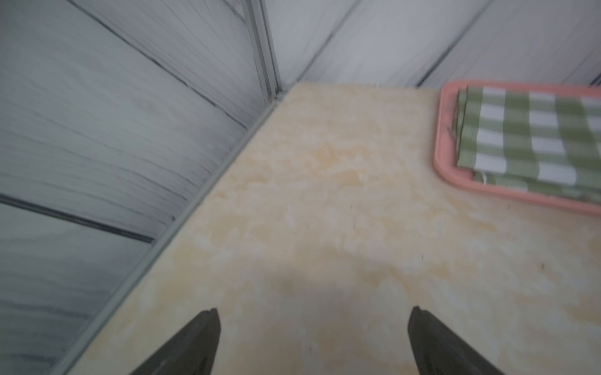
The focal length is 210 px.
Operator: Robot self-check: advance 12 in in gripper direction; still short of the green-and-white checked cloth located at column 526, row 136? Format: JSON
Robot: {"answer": false}
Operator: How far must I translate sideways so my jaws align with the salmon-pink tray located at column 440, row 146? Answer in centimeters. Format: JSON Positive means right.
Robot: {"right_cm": 15.1}
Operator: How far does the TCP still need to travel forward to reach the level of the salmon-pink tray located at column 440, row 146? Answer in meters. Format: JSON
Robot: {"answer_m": 0.174}
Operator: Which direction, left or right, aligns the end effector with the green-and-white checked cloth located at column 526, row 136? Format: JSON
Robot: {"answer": "right"}
